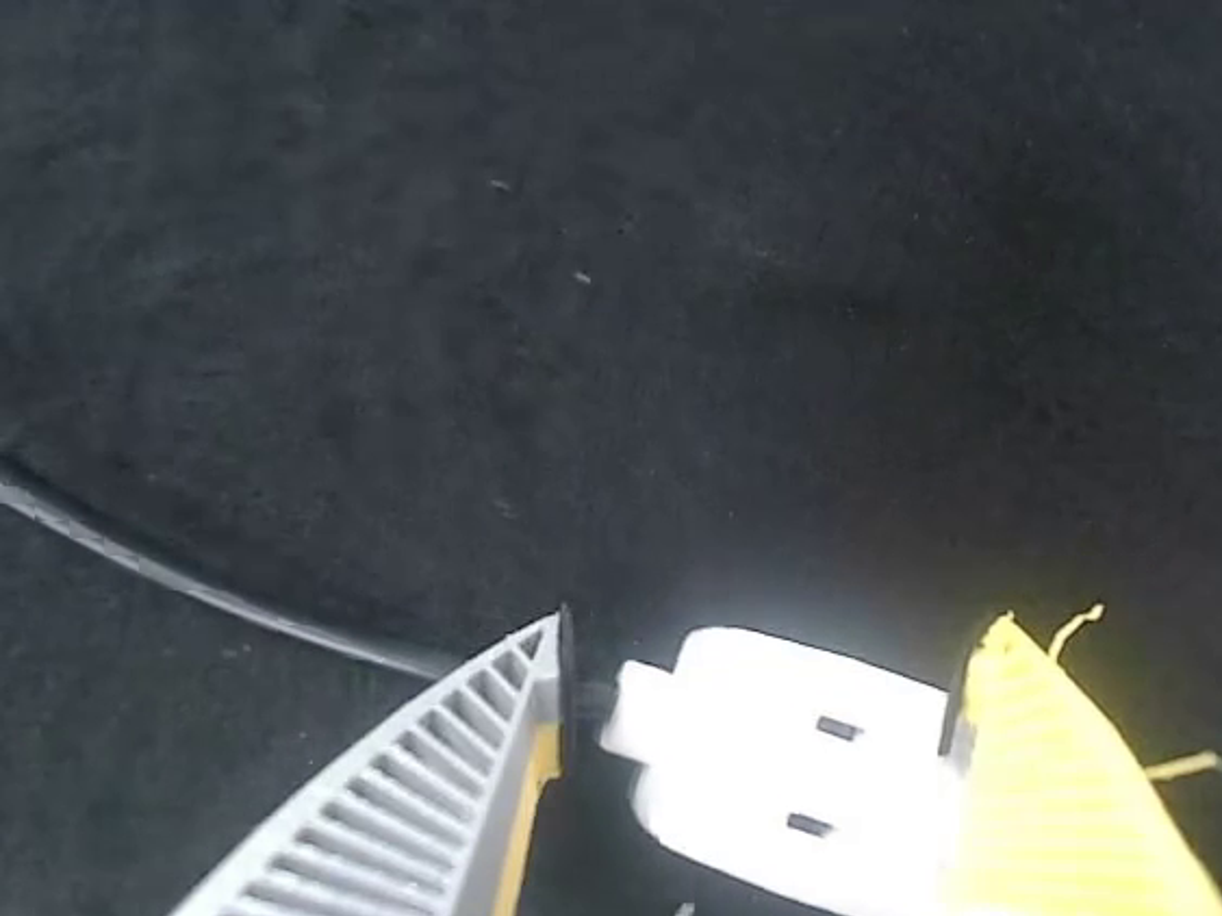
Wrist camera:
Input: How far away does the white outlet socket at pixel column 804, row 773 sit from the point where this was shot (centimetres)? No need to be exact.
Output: 13 centimetres
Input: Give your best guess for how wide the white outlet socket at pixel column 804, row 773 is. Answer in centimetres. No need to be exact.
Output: 3 centimetres
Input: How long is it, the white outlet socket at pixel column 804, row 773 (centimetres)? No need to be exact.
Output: 4 centimetres
